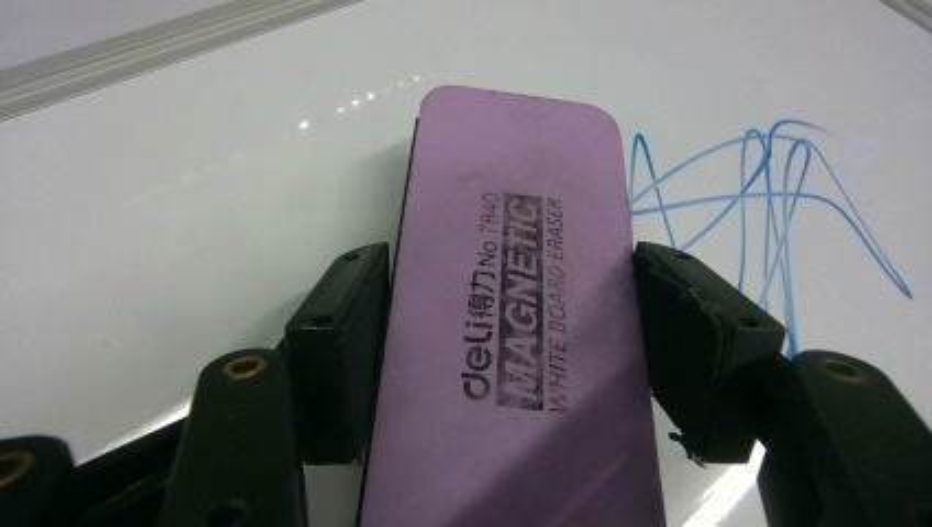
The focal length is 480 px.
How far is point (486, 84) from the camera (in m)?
0.16
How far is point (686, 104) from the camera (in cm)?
17.1
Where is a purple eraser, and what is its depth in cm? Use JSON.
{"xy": [513, 438], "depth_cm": 7.5}
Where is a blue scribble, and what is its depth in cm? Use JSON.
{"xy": [781, 159], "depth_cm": 16.5}
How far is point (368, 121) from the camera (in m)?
0.15
